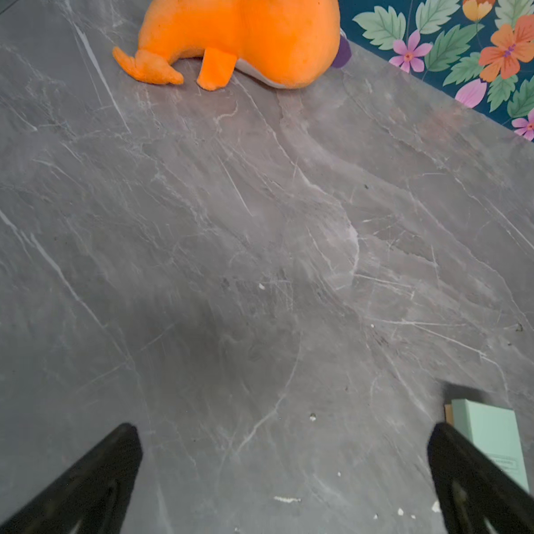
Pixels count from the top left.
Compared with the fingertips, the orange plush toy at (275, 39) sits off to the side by 1.3 centimeters to the left.
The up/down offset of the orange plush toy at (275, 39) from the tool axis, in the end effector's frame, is 14.1 centimeters up.
